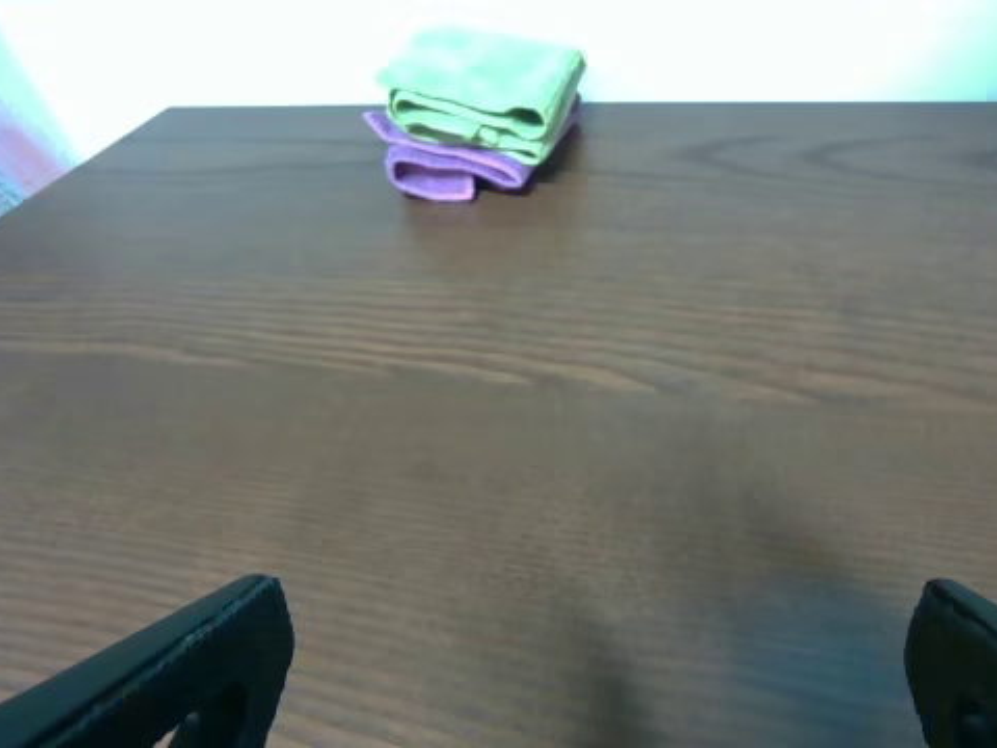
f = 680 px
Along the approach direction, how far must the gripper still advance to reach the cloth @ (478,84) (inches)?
16.7 inches
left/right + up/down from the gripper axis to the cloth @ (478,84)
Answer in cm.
left 7.8 centimeters, up 4.9 centimeters
